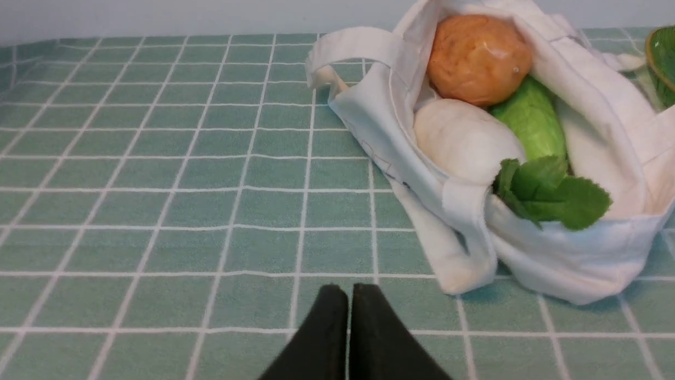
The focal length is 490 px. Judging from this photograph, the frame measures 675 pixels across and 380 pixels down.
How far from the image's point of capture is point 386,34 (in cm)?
31.5

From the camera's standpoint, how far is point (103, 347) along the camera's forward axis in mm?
251

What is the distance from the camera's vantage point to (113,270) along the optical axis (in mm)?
288

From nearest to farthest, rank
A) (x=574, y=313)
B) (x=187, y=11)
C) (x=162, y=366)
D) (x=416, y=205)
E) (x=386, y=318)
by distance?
(x=386, y=318) → (x=162, y=366) → (x=574, y=313) → (x=416, y=205) → (x=187, y=11)

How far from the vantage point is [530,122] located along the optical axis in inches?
13.08

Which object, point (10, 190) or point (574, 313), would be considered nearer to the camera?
point (574, 313)

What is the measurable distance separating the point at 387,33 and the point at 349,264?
5.77 inches

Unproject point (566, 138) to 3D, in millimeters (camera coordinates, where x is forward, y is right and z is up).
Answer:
(334, 154, 35)

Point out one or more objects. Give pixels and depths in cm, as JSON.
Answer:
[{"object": "blue coffee tablecloth", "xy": [151, 174], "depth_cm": 35.4}]

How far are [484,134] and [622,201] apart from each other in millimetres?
86

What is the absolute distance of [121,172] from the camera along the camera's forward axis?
1.165ft

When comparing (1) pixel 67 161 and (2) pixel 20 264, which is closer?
(2) pixel 20 264

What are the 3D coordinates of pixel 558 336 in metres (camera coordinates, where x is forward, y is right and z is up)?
(0.265, 0.119, -0.079)

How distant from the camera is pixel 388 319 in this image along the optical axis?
95 millimetres

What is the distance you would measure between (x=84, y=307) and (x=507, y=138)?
0.257m

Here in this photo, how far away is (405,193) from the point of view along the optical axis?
33.7cm

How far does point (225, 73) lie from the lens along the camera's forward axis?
464 mm

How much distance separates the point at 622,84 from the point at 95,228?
346 mm
